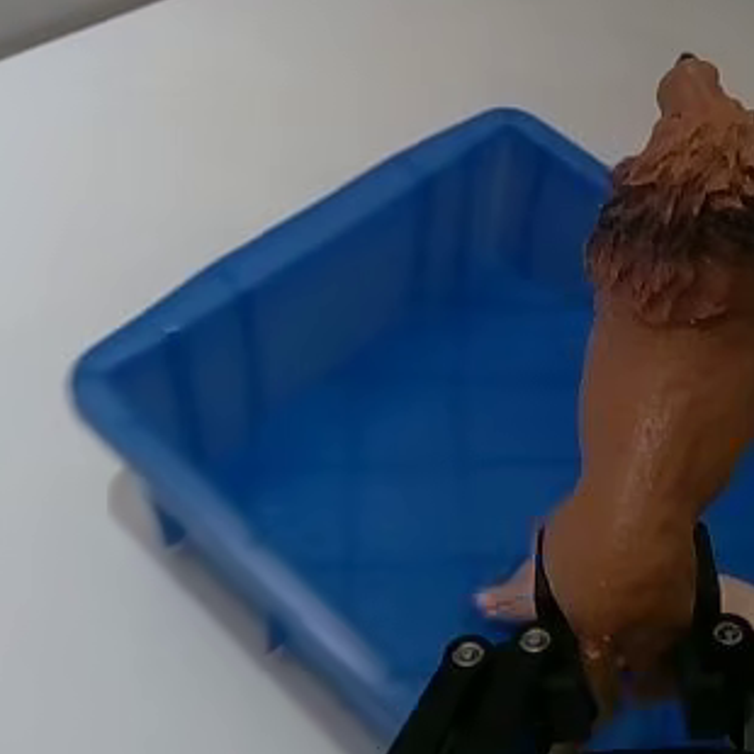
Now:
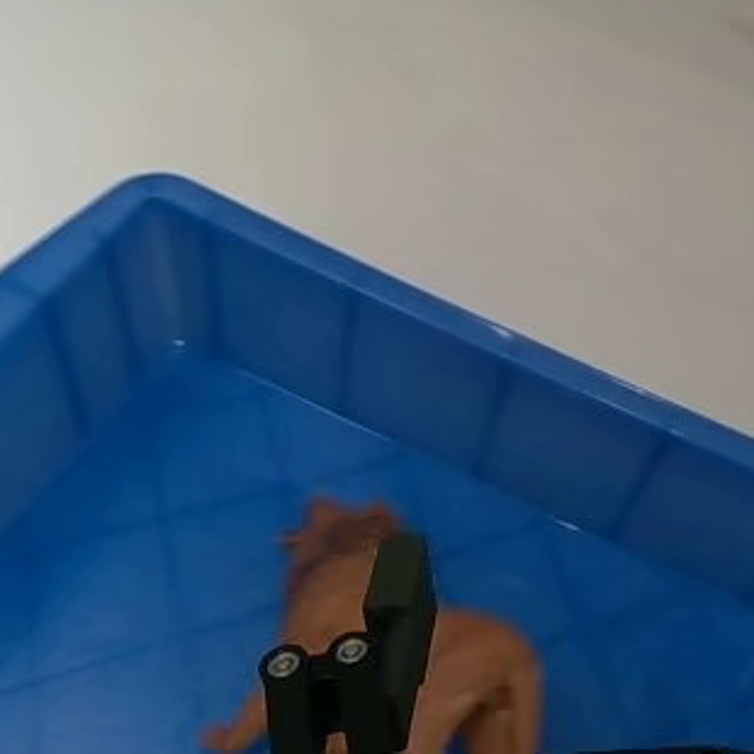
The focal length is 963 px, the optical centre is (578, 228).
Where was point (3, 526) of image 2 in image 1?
[353, 352]
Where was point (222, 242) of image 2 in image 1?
[553, 170]
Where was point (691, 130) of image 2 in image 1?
out of view
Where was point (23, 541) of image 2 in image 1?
[363, 367]
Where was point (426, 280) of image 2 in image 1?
hidden
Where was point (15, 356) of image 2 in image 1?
[399, 216]
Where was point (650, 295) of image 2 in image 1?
out of view
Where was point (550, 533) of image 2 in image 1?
out of view
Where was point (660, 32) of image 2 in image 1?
out of view
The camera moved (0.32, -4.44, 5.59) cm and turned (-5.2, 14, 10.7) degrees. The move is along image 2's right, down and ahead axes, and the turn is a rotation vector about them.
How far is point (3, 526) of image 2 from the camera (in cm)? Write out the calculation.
Match in image 1: (353, 352)
Lens distortion: too large to triangulate
Depth by eye ~ 25.5 cm
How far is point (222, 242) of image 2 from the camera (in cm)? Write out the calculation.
Match in image 1: (553, 170)
Lens distortion: small
Corrected for the turn = (553, 170) rotated by (5.2, -14, -10.7) degrees = (291, 106)
Parallax in y = 106 - 242 = -136 px
Pixels from centre = 106 - 228 = -122 px
Depth = (focal length * move down - pixels from centre * move ahead) / parallax = (963 * (-4.44) - (-122) * 5.59) / (-136) = (-4275.72 - (-681.98)) / (-136) = -3593.74 / (-136) = 26.4 cm
